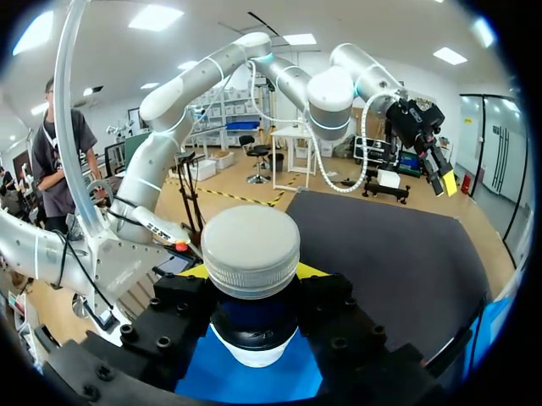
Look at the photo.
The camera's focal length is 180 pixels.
(1) i wonder if the cap is wider than 8.6 cm
a. No b. Yes
Solution: a
